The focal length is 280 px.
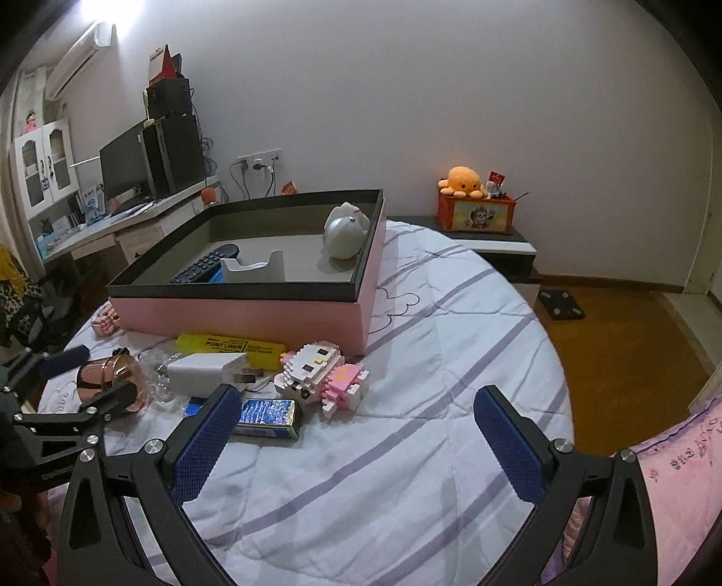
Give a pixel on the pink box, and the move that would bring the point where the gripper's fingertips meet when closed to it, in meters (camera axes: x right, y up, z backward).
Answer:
(244, 316), offset (-0.080, 0.031, -0.056)

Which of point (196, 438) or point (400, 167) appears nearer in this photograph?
point (196, 438)

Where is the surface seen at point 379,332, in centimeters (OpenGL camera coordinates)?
(1.7, -1.8, -20.6)

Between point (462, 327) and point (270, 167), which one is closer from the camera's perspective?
point (462, 327)

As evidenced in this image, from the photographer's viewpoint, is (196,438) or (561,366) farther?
(561,366)

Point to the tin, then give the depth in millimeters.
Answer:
(269, 417), 141 millimeters

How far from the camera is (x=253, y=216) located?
373 millimetres

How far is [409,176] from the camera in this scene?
1.15 m

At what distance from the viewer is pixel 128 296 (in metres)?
0.20

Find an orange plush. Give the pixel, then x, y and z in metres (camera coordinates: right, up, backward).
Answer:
[465,180], at (0.433, 0.504, -0.958)

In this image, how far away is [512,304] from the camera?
0.710ft

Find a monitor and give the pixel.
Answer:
[124, 169]

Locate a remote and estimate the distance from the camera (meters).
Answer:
(205, 264), 0.290 meters

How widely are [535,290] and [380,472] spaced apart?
1.17m

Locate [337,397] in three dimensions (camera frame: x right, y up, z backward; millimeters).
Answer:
(-10, -49, -148)

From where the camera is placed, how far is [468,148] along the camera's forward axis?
1.03m

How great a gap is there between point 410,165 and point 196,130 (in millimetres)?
1042

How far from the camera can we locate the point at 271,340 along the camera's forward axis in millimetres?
195

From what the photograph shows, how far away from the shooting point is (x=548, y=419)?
12.7 centimetres

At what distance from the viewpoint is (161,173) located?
2.860ft

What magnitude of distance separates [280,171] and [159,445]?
4.421 feet

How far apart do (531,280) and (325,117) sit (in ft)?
3.68
